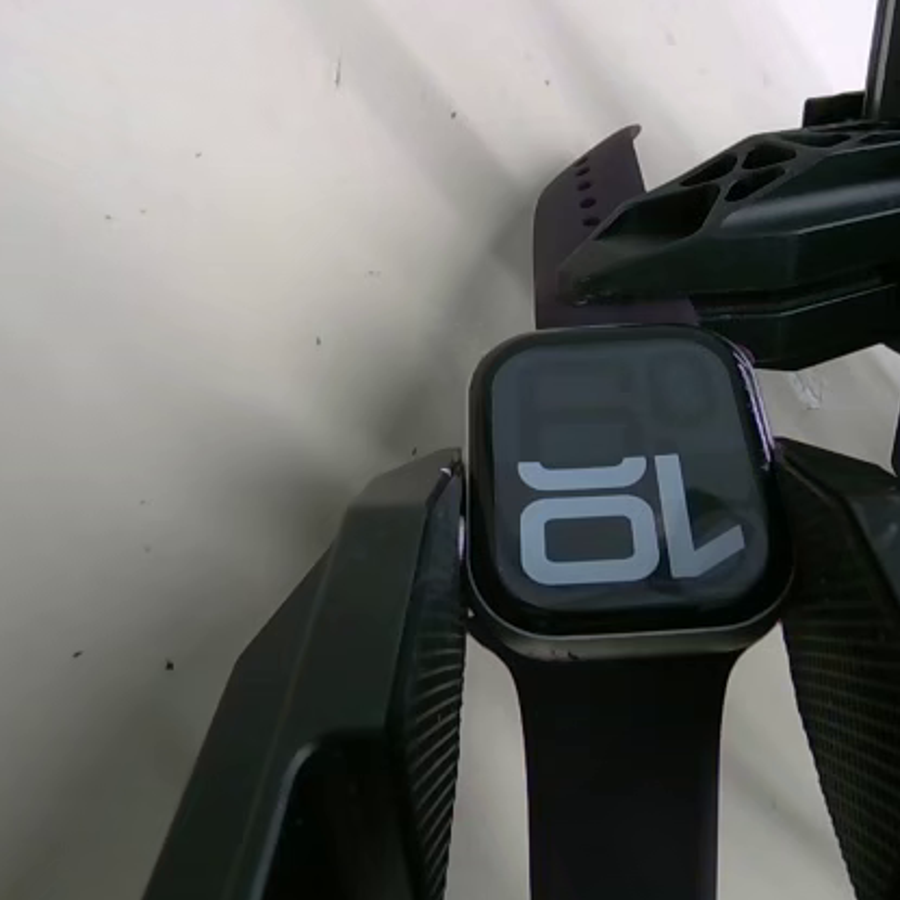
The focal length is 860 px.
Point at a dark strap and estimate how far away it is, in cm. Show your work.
Pixel: (621, 729)
Edges: (527, 785), (715, 783)
Size in the image = sqrt((715 - 527)**2 + (785 - 783)**2) = 188 px
Actual size ~ 2.0 cm
Depth = focal length * actual size / size in the image = 860 * 2.0 / 188 = 9.1 cm
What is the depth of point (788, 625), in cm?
9.2
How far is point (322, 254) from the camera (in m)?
0.17
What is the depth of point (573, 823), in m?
0.09
